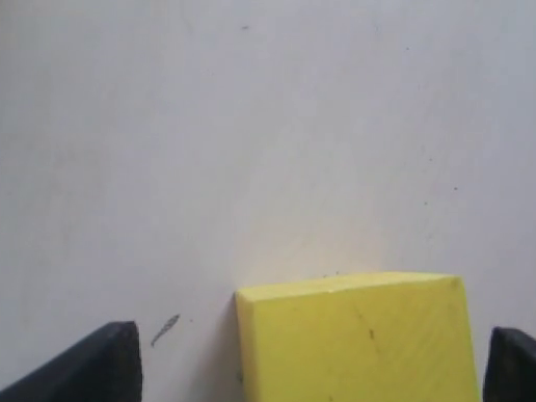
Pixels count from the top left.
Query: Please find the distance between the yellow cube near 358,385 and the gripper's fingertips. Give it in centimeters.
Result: approx. 1.6 centimeters
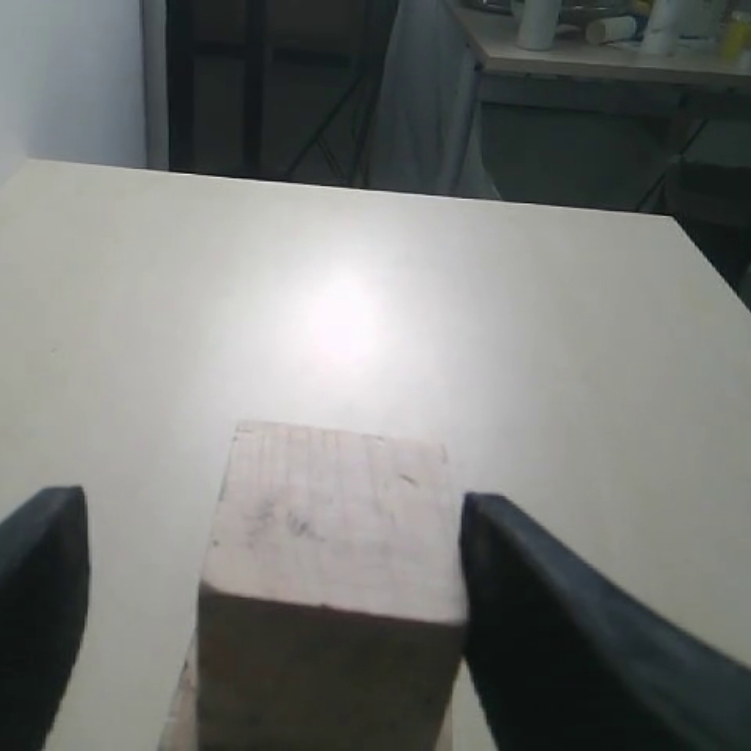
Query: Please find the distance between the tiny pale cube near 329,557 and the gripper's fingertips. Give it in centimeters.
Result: approx. 1.1 centimeters
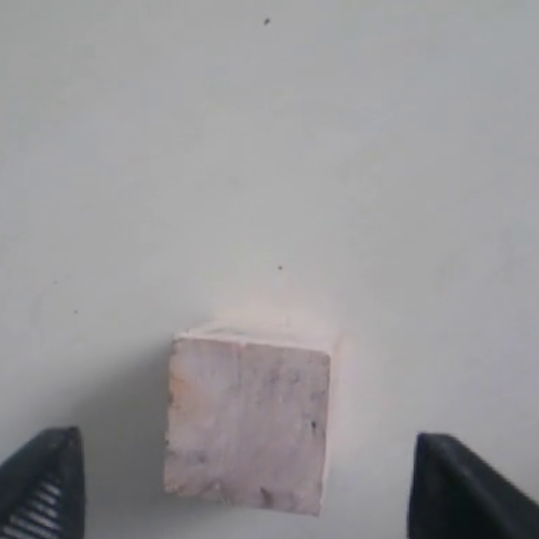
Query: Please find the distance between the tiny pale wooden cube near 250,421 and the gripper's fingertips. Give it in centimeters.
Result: approx. 3.5 centimeters
